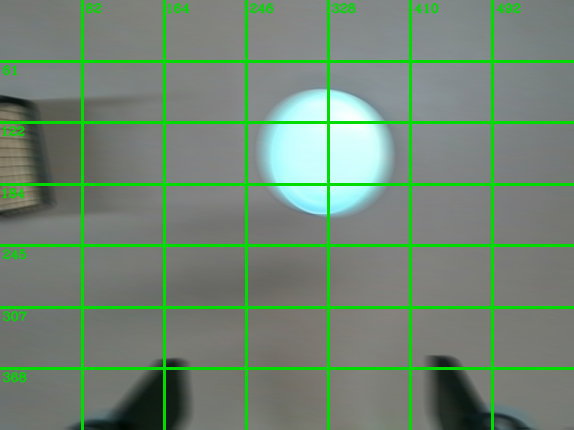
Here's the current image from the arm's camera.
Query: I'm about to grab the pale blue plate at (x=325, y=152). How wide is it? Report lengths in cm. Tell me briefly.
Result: Something like 18.6 cm.
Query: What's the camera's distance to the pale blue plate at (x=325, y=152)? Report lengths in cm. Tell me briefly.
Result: Looks like 63.1 cm.
